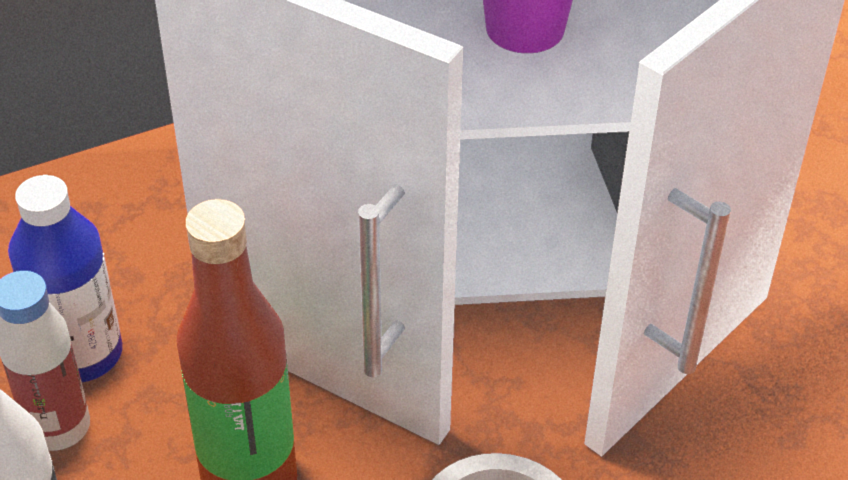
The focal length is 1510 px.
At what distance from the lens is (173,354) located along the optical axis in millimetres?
1011

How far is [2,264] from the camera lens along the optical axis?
1066 millimetres

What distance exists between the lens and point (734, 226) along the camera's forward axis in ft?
3.010

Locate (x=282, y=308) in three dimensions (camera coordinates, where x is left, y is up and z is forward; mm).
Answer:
(89, -43, 952)

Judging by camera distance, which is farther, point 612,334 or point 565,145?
point 565,145

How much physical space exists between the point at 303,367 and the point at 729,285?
0.281 meters

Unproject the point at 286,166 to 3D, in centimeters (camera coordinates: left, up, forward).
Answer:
(7.8, 4.2, 85.3)

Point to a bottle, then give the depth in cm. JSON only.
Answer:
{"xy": [68, 271], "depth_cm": 92.0}

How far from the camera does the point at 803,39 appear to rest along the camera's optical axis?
842 millimetres

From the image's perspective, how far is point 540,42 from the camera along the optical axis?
38.16 inches

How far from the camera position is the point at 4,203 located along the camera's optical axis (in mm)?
1107

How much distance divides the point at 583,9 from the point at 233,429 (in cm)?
37.1

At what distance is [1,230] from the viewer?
1.089 meters

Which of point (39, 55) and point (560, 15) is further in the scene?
point (39, 55)

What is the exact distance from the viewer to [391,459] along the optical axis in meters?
0.954

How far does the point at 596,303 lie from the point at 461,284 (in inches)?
3.72

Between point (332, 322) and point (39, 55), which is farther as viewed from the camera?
point (39, 55)

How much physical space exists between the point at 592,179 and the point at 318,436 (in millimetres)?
300
